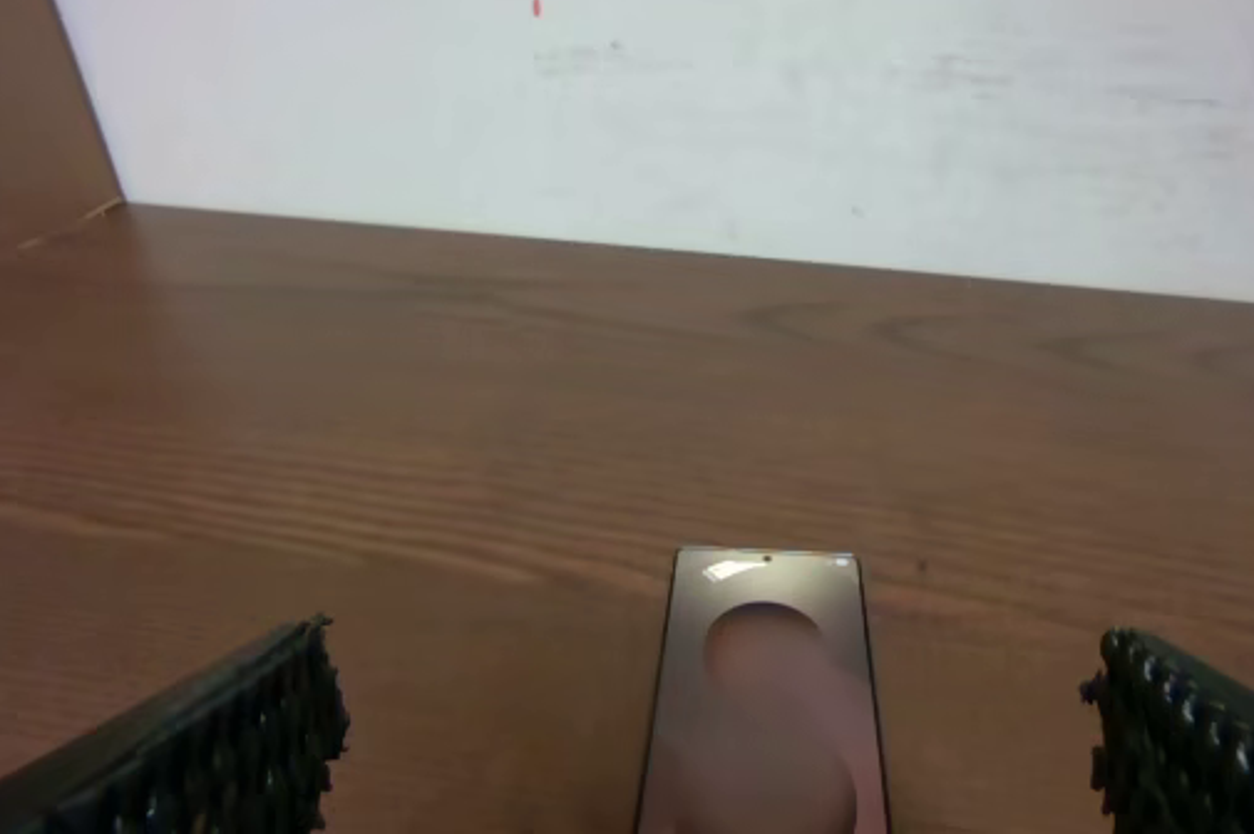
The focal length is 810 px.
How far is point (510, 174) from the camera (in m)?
0.598
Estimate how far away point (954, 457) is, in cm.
41.3
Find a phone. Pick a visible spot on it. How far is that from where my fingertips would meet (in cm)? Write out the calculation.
Where the fingertips would meet: pixel (729, 674), depth: about 9.5 cm
Phone: pixel (763, 755), depth: about 26.7 cm
Ahead = object depth - fingertip depth = 26.7 - 9.5 = 17.2 cm
Right of the fingertips: about 0.9 cm
Down from the fingertips: about 8.8 cm
Distance = sqrt(ahead^2 + right^2 + down^2) = sqrt(17.2^2 + 0.9^2 + 8.8^2) = 19.3 cm
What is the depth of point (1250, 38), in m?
0.521
